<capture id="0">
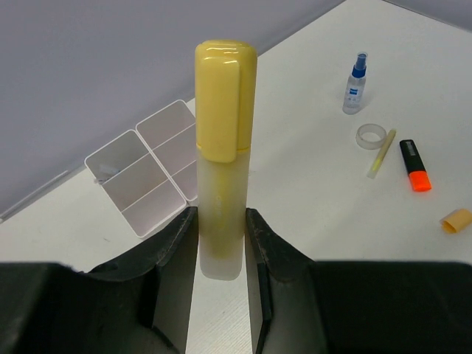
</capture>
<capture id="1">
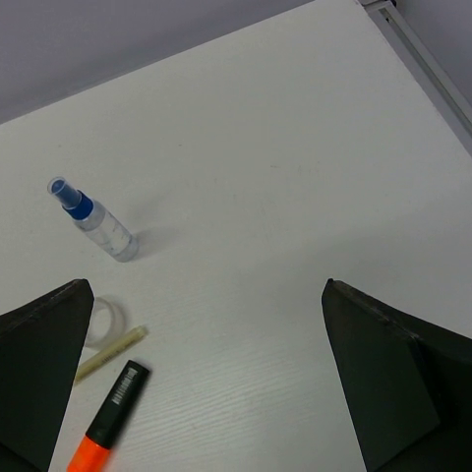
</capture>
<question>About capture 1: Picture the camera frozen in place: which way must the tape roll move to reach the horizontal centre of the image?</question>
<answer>Right</answer>
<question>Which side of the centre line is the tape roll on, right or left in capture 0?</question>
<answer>Right</answer>
